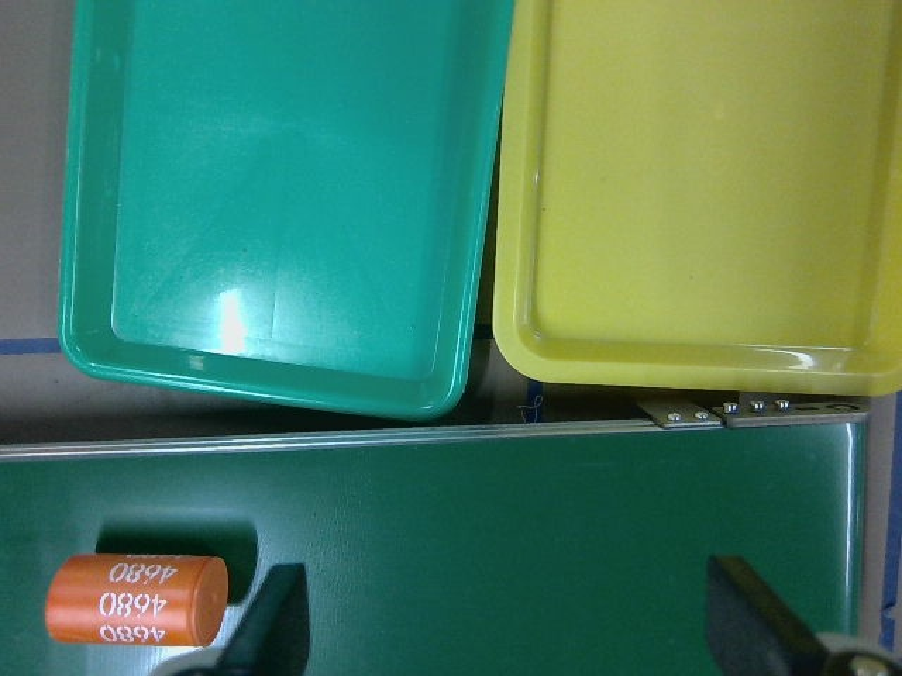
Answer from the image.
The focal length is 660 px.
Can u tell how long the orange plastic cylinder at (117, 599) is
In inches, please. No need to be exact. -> 4 in
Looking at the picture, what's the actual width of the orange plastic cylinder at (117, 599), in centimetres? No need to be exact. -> 4 cm
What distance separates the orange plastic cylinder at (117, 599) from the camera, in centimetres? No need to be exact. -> 34 cm
